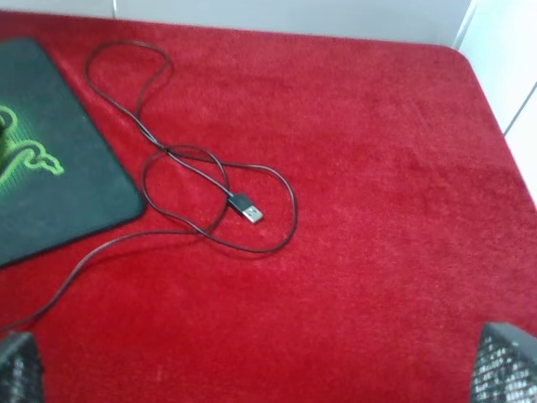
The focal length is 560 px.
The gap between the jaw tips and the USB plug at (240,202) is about 0.354 m.
